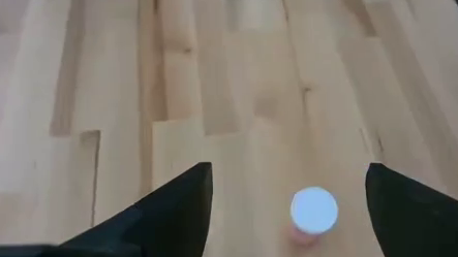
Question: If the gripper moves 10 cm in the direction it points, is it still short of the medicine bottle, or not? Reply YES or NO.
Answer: NO

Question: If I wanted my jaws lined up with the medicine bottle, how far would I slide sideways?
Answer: Just about 2.1 cm right.

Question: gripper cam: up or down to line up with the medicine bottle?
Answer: Head down to aim at the medicine bottle.

